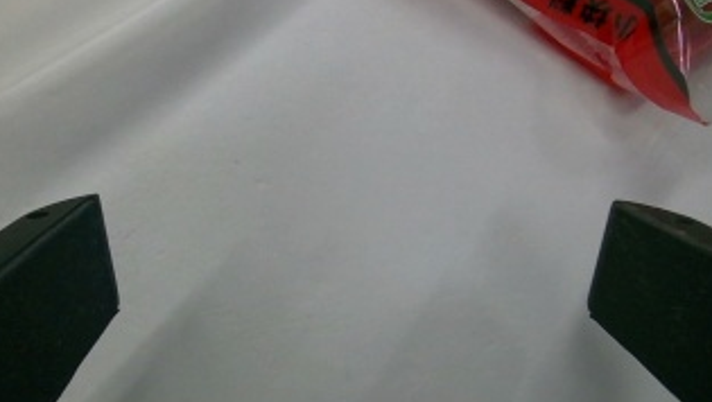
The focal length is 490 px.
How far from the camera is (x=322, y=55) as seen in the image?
0.506 feet

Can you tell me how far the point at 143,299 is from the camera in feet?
0.374

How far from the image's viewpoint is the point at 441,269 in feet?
0.395

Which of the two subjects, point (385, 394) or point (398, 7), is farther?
point (398, 7)

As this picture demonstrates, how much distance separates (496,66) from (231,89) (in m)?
0.080

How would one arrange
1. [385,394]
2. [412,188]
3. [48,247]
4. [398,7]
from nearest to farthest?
1. [48,247]
2. [385,394]
3. [412,188]
4. [398,7]

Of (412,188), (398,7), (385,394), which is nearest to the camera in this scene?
(385,394)

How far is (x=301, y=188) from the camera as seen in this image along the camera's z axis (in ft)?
0.428

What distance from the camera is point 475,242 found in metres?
0.124

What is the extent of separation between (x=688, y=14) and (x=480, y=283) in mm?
86

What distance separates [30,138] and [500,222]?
5.25 inches

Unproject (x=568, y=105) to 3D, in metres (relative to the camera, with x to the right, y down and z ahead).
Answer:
(0.061, -0.027, 0.147)

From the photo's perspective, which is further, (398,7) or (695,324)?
(398,7)

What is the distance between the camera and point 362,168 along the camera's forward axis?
0.440 ft

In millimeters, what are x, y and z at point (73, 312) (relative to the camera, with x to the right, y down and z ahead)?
(-41, 16, 68)

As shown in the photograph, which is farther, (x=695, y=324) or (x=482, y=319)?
(x=482, y=319)

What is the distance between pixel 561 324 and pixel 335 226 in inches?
2.27

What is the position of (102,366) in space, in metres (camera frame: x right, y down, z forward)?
(-0.058, 0.038, 0.106)

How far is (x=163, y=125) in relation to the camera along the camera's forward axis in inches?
5.49

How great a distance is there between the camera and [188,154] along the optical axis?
0.135 m

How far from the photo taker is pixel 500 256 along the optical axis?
0.403 ft

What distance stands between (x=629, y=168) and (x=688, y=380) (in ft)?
0.252

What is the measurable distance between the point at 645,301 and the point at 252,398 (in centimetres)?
7.8
